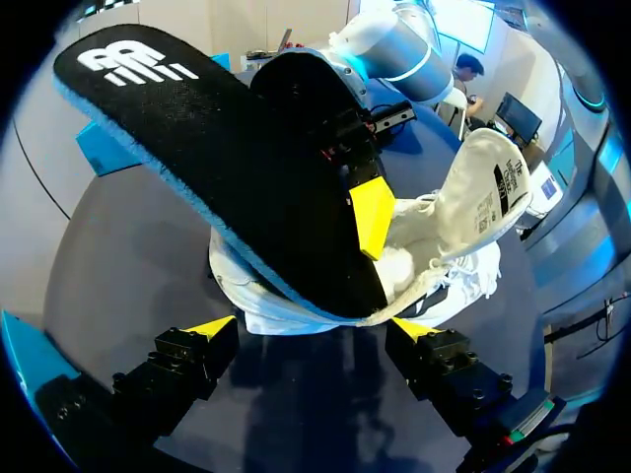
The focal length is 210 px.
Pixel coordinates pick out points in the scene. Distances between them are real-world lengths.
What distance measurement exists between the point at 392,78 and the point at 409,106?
15.7 cm

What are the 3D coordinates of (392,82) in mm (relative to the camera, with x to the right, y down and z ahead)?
(111, -222, 212)

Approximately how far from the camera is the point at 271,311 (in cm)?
12.1

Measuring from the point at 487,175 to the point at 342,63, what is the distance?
0.19 m

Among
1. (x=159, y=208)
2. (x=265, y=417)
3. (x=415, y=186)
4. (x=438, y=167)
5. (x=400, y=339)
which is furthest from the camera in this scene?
(x=438, y=167)

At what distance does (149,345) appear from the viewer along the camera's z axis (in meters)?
0.15

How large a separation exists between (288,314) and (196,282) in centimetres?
13.1

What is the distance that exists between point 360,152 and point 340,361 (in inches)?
6.72

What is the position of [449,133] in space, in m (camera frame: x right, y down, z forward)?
(0.364, -0.290, 0.418)

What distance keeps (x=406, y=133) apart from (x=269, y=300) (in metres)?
0.44

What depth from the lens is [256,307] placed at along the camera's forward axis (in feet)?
0.40

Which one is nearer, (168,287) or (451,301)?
(451,301)

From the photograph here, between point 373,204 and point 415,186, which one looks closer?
point 373,204

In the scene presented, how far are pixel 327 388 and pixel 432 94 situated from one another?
38.5 cm

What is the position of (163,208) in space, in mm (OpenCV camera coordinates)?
(-217, -48, 242)

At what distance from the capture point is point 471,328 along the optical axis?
177 mm

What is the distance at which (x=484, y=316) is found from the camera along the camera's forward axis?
183 millimetres

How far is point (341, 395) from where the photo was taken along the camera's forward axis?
147 millimetres

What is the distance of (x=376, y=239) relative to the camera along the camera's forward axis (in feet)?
0.33

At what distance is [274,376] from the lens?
0.506 feet

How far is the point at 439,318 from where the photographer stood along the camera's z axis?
0.16 m

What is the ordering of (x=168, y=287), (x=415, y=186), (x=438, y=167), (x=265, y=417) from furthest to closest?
1. (x=438, y=167)
2. (x=415, y=186)
3. (x=168, y=287)
4. (x=265, y=417)
